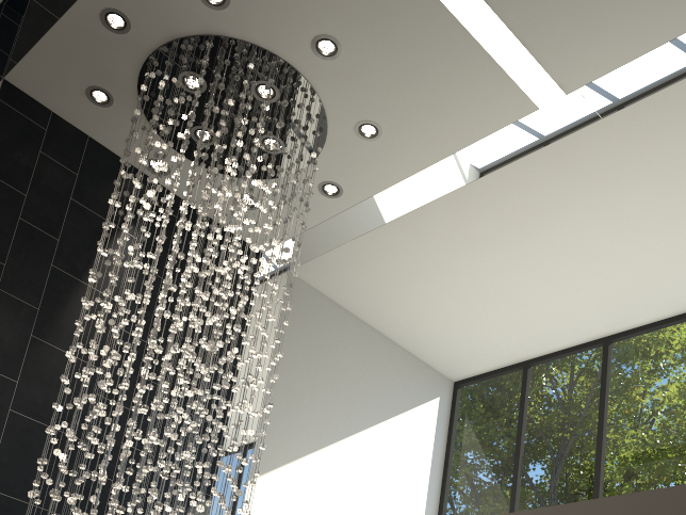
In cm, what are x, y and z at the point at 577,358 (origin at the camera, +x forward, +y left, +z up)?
(851, -216, -90)

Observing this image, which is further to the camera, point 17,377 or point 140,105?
point 140,105

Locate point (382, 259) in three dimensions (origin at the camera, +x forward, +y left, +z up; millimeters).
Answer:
(7973, -335, -29)

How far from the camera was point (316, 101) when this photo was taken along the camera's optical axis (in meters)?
6.64

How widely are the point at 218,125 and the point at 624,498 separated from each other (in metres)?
3.91

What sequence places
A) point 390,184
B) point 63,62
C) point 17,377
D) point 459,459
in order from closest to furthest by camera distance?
point 17,377
point 63,62
point 390,184
point 459,459

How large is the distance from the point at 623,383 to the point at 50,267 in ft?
15.6

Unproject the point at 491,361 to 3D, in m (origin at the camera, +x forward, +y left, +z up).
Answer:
(9.06, -1.46, -0.99)

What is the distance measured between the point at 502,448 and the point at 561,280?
177cm

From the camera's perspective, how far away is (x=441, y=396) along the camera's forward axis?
9301 millimetres

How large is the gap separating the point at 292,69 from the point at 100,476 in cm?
300

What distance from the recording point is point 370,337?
8.81 meters

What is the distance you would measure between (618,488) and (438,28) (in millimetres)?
3862

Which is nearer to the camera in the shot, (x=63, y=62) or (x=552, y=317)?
(x=63, y=62)

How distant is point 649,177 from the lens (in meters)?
6.69

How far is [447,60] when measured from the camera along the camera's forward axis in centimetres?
619

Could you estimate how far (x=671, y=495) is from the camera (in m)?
4.47

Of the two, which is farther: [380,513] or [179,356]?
[380,513]

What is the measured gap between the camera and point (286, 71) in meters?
6.47

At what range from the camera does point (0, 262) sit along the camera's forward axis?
642cm

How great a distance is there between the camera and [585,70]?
6.07 metres

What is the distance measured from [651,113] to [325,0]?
6.99 ft

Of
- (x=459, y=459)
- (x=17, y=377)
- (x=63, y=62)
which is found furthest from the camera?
(x=459, y=459)
